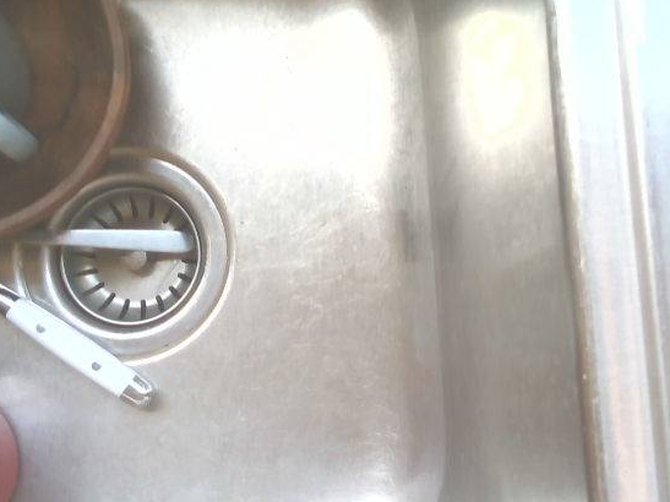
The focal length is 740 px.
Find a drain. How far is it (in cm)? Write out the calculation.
Position in the image: (131, 288)
Opposite edges: (60, 257), (200, 257)
Size in pixels = 200 − 60 = 140 px
True size ≈ 7.9 cm
Distance from the camera = focal length × true size ÷ size in pixels = 740 × 7.9 ÷ 140 = 41.8 cm
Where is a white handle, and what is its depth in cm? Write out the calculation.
Position in the image: (93, 361)
Opposite edges: (11, 306), (137, 390)
Size in pixels = √((137 − 11)² + (390 − 306)²) = 151 px
True size ≈ 8.2 cm
Distance from the camera = focal length × true size ÷ size in pixels = 740 × 8.2 ÷ 151 = 40.2 cm
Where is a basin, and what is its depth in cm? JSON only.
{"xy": [349, 88], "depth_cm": 41.8}
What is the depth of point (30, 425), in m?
0.407
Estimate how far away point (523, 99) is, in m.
0.258
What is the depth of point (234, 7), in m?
0.420
